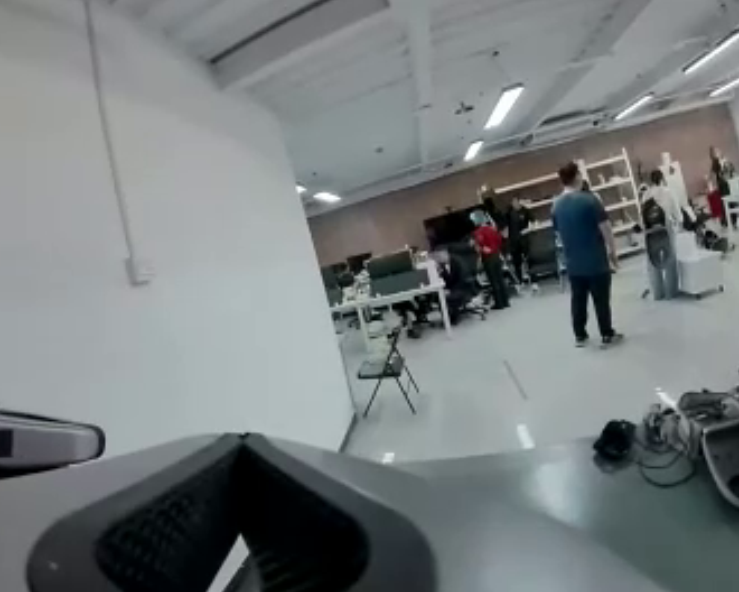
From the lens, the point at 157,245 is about 1.1 m away.
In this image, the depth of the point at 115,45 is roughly 0.9 m.
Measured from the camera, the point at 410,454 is 2.5 m away.
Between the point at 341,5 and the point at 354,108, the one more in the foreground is the point at 341,5.
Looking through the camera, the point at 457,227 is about 5.8 m away.
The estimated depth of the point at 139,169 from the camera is 1.0 m.
